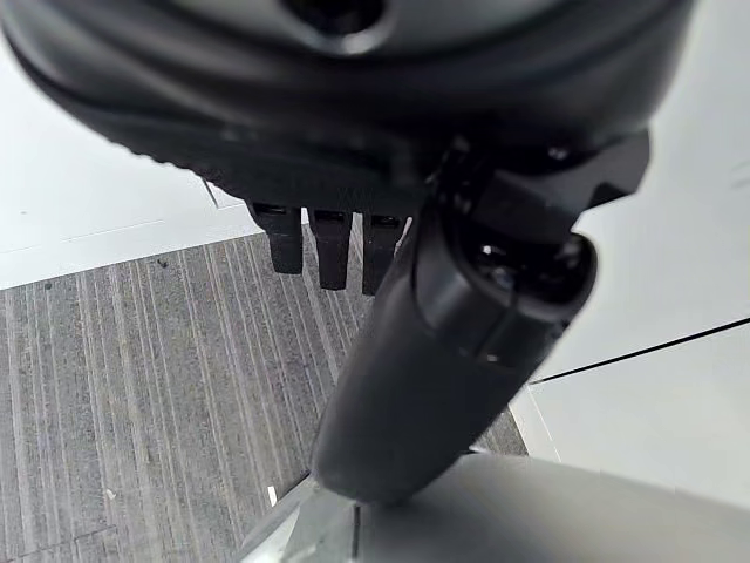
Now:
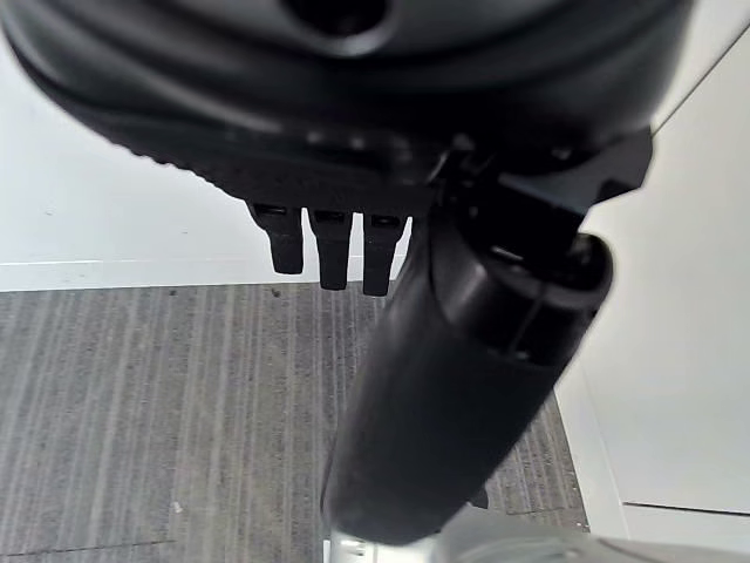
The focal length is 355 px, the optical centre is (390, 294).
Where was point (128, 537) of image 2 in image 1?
[67, 534]
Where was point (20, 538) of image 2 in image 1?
out of view
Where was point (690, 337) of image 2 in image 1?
hidden
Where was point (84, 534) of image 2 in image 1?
[21, 541]
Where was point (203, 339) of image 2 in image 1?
[95, 328]
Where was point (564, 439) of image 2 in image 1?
hidden
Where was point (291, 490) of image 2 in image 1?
[224, 450]
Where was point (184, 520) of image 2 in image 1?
[120, 504]
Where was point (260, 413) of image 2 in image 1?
[176, 387]
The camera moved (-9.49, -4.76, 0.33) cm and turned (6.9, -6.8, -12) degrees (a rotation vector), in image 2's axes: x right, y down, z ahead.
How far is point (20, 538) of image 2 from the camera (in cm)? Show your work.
Same point in image 1: out of view, so can't triangulate
Depth ≈ 51.4 cm
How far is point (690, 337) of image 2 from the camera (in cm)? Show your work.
Same point in image 1: hidden, so can't triangulate
Depth ≈ 39.4 cm
